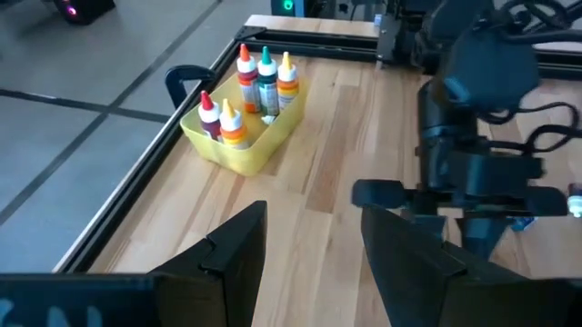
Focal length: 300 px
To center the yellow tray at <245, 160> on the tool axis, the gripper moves 7.6 centimetres left and 7.6 centimetres down.
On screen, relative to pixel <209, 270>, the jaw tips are higher.
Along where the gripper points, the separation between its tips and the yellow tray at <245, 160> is 28.9 centimetres.
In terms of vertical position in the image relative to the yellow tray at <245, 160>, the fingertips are further down.
